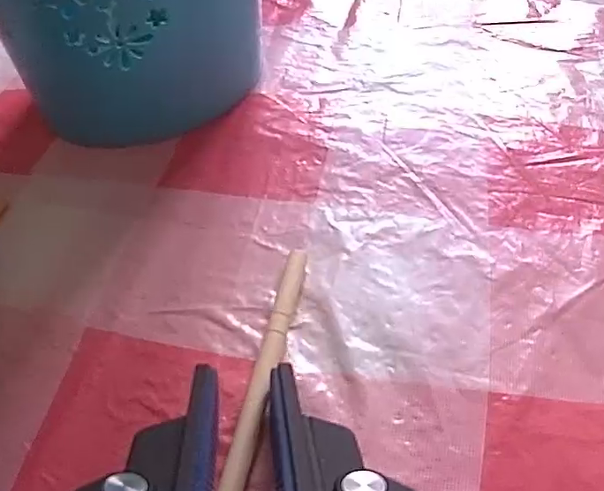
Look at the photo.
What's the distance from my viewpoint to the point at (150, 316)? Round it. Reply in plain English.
Somewhere near 15 cm.
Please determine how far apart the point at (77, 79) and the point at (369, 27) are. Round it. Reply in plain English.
Somewhere around 14 cm.
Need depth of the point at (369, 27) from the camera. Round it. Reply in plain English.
Around 24 cm.
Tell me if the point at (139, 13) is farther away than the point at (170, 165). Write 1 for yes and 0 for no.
0
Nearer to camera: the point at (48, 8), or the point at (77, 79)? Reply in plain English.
The point at (48, 8) is nearer the lens.
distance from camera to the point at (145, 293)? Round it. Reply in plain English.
It's 15 cm away.
